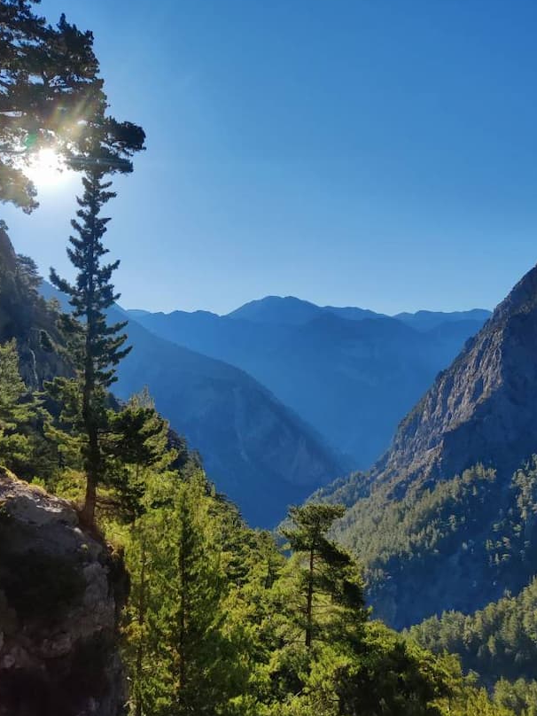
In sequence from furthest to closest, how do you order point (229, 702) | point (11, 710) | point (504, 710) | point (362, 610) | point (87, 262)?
point (504, 710), point (87, 262), point (362, 610), point (229, 702), point (11, 710)

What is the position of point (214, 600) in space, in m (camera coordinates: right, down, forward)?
(-2.13, 9.62, 19.87)

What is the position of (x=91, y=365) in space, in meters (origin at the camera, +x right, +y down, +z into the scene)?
(-9.40, 0.40, 26.47)

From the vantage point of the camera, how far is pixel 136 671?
68.4 feet

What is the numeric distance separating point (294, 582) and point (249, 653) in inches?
231

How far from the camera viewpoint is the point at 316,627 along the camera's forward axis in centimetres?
2098

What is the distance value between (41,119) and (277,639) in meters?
26.1

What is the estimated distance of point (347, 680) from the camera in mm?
20961

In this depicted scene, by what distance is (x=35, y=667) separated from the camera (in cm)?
1673

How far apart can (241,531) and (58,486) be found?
1142 inches

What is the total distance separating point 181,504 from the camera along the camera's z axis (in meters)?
20.8

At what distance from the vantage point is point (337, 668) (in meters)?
20.3

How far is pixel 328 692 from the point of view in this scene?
65.7 ft

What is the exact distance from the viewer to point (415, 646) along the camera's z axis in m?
26.7

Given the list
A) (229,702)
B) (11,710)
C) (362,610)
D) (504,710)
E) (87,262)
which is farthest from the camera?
(504,710)

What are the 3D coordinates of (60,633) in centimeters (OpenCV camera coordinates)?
(-721, 955, 1741)

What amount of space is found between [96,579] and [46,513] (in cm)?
331

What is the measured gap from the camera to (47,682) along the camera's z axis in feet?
55.2

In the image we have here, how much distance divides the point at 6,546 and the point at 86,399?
9.21 metres

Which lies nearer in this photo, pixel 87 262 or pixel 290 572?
pixel 290 572

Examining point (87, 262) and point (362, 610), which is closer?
point (362, 610)

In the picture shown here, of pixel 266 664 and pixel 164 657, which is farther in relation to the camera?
pixel 266 664

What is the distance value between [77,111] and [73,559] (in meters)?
16.8
